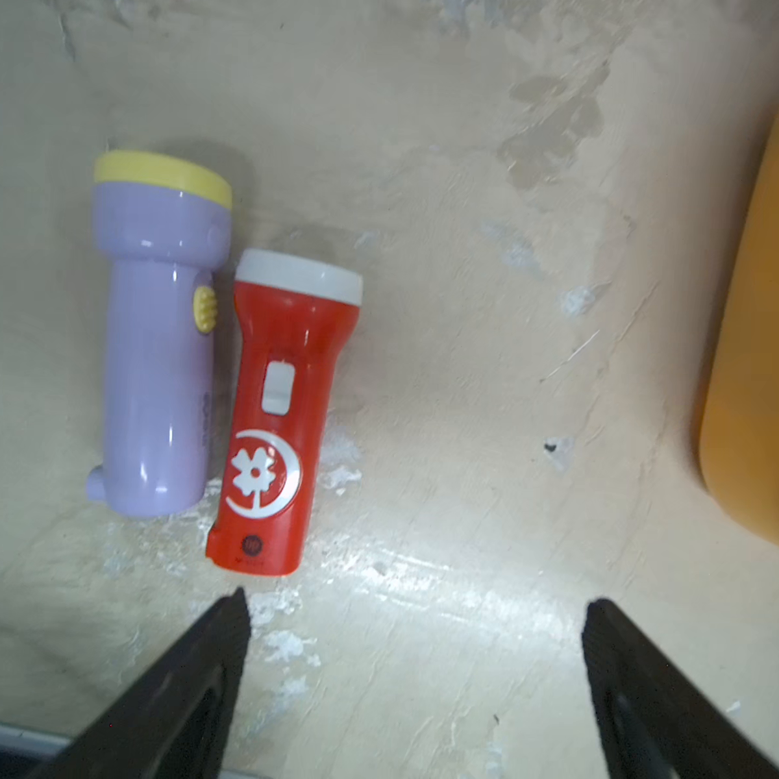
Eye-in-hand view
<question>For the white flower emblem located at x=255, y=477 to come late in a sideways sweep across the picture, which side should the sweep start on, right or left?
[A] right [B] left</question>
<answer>A</answer>
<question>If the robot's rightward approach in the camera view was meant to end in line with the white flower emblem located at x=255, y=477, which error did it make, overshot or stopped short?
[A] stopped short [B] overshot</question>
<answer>B</answer>
